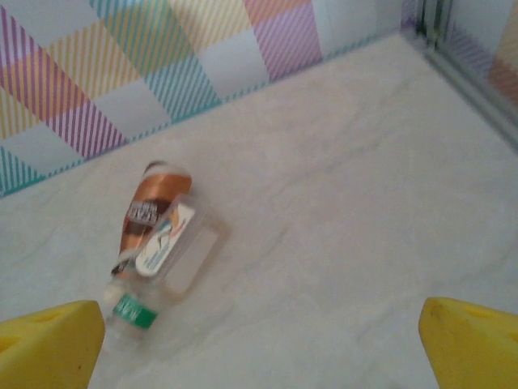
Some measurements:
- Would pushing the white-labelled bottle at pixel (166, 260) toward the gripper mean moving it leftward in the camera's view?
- No.
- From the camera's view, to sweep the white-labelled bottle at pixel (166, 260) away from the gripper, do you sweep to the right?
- No.
